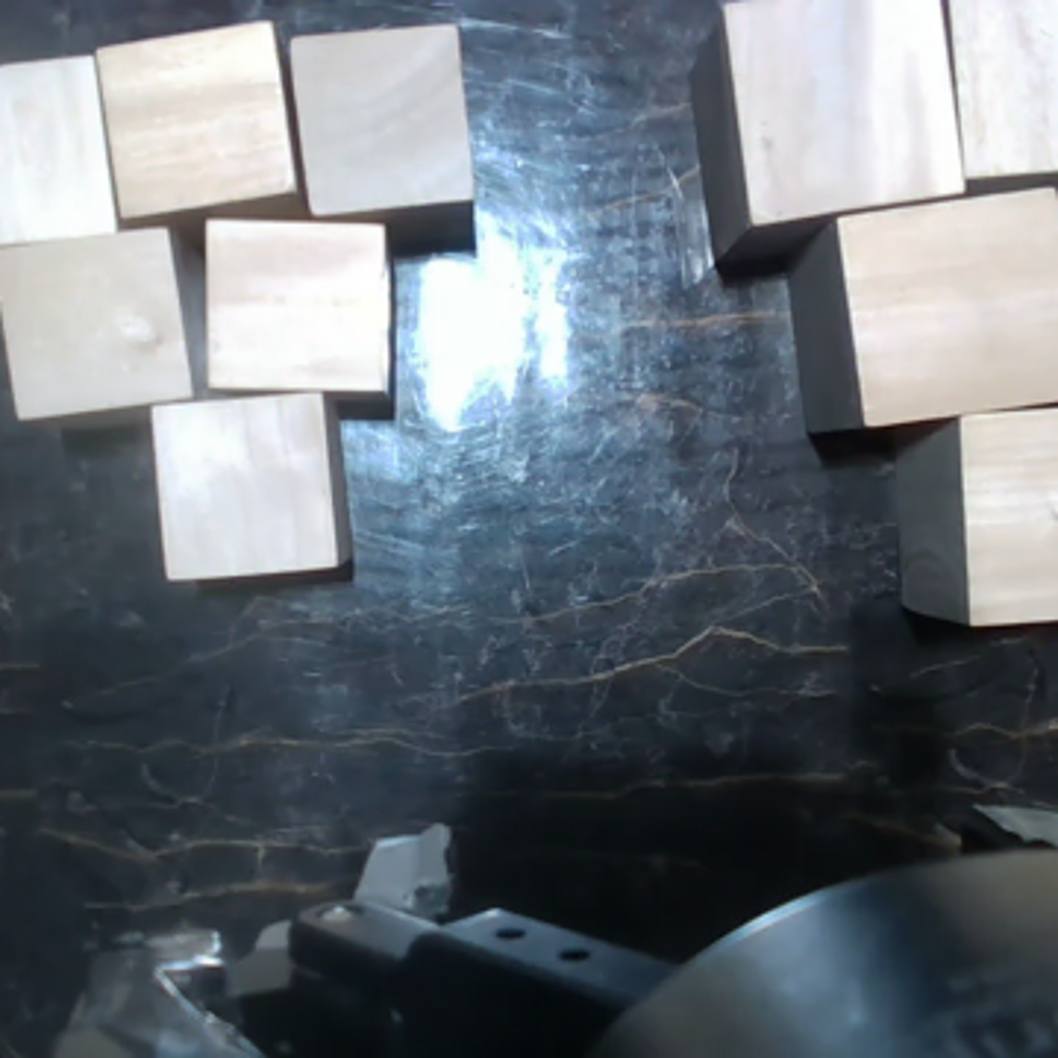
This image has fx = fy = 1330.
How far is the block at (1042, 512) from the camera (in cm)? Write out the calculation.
Real size ≈ 5.7 cm
Edges: (1036, 413), (1049, 621)
Size in pixels = √((1049 - 1036)² + (621 - 413)²) = 208 px
Distance = focal length · real size / size in pixels = 1330 · 5.7 / 208 = 36.4 cm
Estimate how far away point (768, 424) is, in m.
0.424
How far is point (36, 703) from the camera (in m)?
0.427
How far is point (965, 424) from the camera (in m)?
0.366
